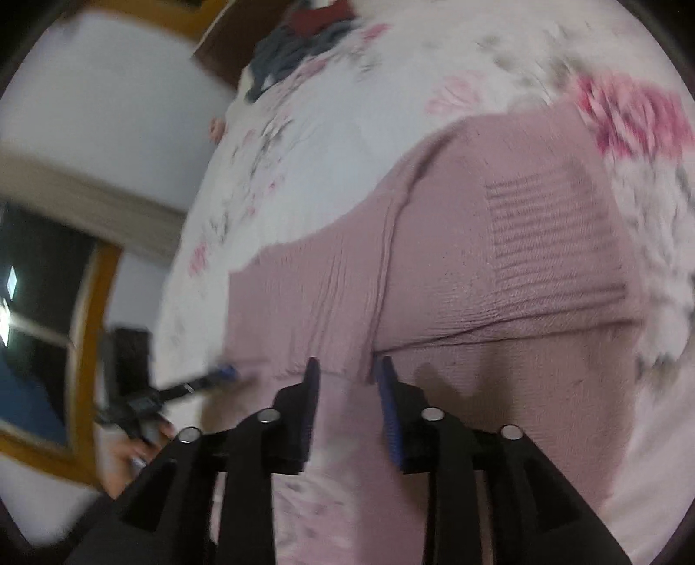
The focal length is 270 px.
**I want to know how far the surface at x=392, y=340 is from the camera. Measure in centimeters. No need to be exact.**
Approx. 18 cm.

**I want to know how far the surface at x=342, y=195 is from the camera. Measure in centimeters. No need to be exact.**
Approx. 29 cm.

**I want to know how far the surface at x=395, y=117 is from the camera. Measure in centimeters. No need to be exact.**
Approx. 25 cm.

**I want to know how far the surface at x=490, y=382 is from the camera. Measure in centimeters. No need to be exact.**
Approx. 12 cm.

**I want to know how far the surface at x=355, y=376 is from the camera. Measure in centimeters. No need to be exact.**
Approx. 20 cm.

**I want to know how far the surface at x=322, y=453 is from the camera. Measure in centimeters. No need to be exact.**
Approx. 19 cm.

